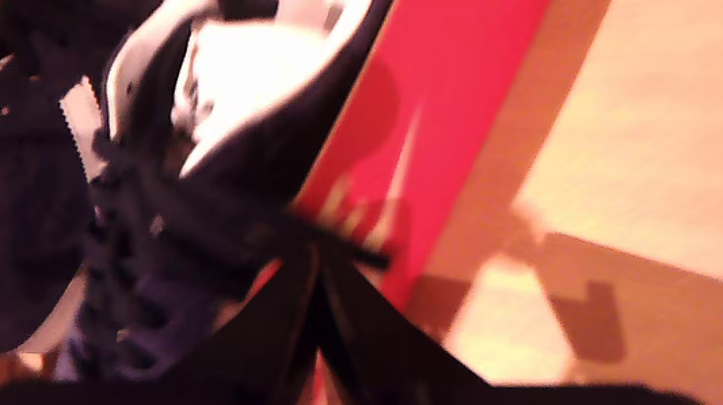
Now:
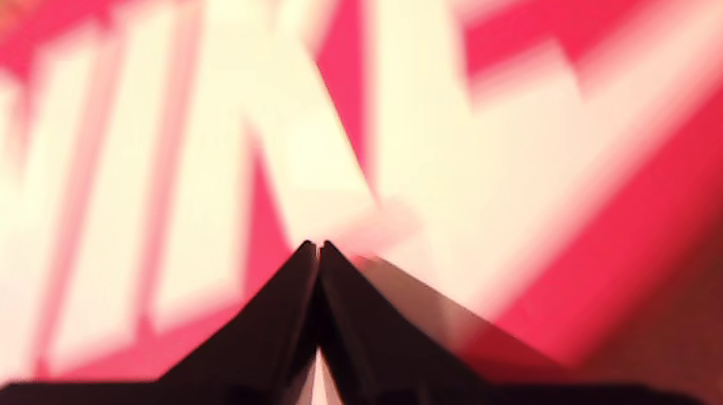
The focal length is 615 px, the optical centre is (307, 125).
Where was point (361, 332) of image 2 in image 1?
on the gripper
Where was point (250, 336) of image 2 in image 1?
on the gripper
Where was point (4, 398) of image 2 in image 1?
on the gripper
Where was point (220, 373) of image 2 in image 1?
on the gripper
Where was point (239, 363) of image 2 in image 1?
on the gripper
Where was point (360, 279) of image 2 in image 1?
on the gripper
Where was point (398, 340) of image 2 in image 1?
on the gripper
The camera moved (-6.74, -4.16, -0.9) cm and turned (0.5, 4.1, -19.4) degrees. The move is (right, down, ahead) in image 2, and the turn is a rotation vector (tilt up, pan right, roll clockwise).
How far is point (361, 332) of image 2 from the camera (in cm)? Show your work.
Match in image 1: it moves with the camera, so can't triangulate
Depth: about 9.2 cm
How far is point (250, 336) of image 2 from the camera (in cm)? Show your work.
Match in image 1: it moves with the camera, so can't triangulate
Depth: about 9.0 cm
